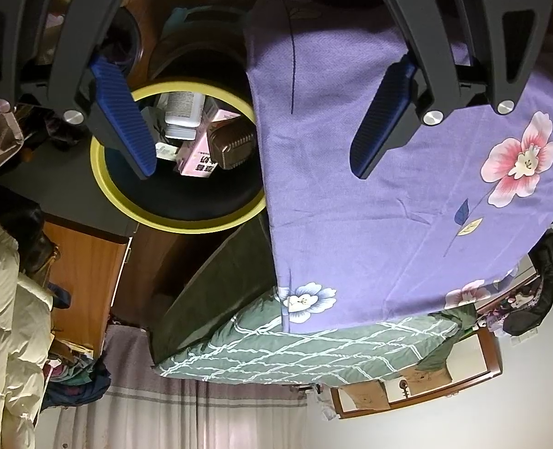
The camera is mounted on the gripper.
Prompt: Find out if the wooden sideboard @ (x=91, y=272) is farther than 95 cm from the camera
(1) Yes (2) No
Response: (2) No

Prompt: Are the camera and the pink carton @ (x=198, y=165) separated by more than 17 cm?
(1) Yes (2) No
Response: (1) Yes

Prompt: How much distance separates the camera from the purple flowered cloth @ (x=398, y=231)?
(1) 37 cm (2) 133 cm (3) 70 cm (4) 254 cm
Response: (1) 37 cm

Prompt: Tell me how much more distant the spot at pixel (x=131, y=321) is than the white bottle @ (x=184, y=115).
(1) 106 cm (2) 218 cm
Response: (2) 218 cm

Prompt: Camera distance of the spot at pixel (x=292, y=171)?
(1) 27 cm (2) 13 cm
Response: (1) 27 cm

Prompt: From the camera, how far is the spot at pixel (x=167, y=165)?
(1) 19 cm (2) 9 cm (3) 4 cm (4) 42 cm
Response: (4) 42 cm

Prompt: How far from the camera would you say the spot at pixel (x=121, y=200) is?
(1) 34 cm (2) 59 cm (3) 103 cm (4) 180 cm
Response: (1) 34 cm

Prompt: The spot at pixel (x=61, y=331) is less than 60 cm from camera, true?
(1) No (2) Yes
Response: (1) No

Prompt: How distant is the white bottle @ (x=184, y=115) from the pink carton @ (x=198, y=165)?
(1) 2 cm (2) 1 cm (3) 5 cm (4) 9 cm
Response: (4) 9 cm

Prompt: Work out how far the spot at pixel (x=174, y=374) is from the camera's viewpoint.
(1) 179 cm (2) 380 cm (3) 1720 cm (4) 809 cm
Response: (1) 179 cm

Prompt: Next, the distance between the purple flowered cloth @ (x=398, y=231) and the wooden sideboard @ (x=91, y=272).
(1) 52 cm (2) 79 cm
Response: (2) 79 cm

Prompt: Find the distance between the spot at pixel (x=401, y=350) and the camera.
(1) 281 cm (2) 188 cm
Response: (2) 188 cm

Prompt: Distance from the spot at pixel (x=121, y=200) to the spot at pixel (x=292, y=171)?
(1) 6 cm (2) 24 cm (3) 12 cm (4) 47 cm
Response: (2) 24 cm

